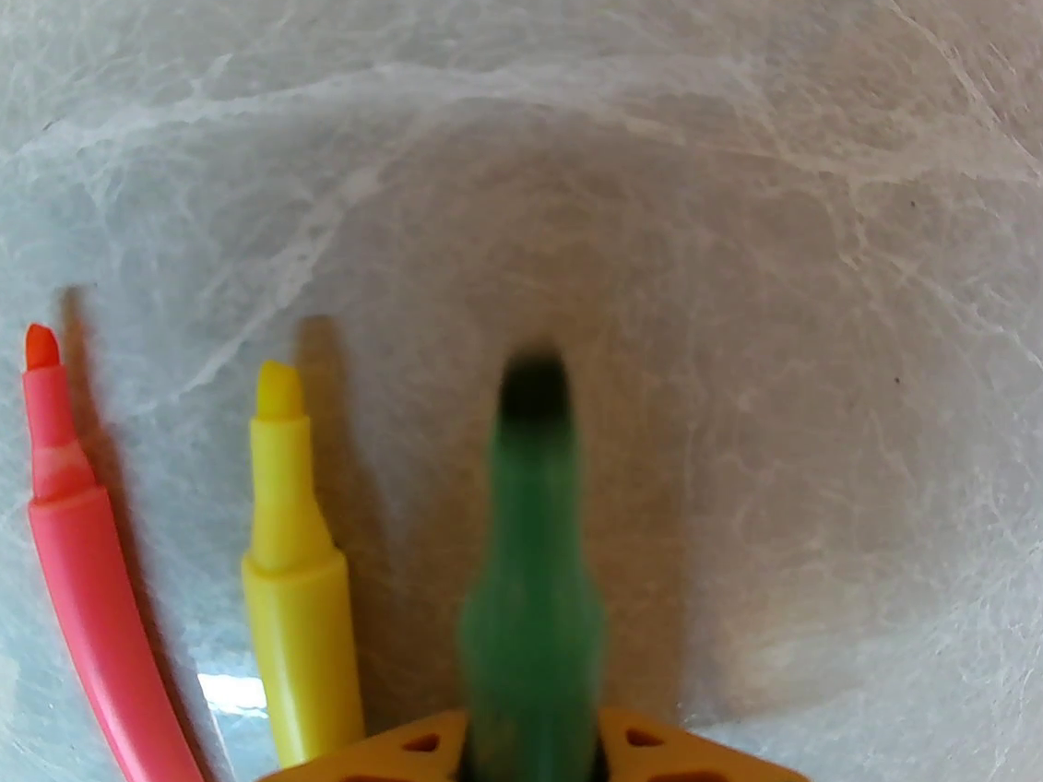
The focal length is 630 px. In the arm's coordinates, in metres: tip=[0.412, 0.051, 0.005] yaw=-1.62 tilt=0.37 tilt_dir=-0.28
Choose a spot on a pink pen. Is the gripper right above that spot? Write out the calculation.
Pink pen: pixel (71, 542)
Going straight down, the gripper lands at: (528, 712)
Gap right in the picture ≈ -0.068 m
Gap up in the picture ≈ 0.032 m
Picture right, in the arm's axes = (cos(yaw), sin(yaw)) = (cos(-1.62), sin(-1.62)) = (-0.049, -0.999)
Picture up, in the arm's axes = (-sin(yaw), cos(yaw)) = (0.999, -0.049)
Move = gap right × picture right + gap up × picture up = -0.068 × (-0.049, -0.999) + 0.032 × (0.999, -0.049) = (0.035, 0.066) m
Goal = tip + move = (0.412, 0.051) + (0.035, 0.066) = (0.447, 0.117) m
Distance to move = √(0.035² + 0.066²) = 0.075 m
Lined up (within 0.02 m)? 0.075 ≥ 0.02, so no
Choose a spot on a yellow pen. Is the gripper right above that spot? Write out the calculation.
Yellow pen: pixel (292, 561)
Going straight down, the gripper lands at: (528, 712)
Gap right in the picture ≈ -0.031 m
Gap up in the picture ≈ 0.032 m
Picture right, in the arm's axes = (cos(yaw), sin(yaw)) = (cos(-1.62), sin(-1.62)) = (-0.049, -0.999)
Picture up, in the arm's axes = (-sin(yaw), cos(yaw)) = (0.999, -0.049)
Move = gap right × picture right + gap up × picture up = -0.031 × (-0.049, -0.999) + 0.032 × (0.999, -0.049) = (0.033, 0.029) m
Goal = tip + move = (0.412, 0.051) + (0.033, 0.029) = (0.445, 0.080) m
Distance to move = √(0.033² + 0.029²) = 0.044 m
Lined up (within 0.02 m)? 0.044 ≥ 0.02, so no
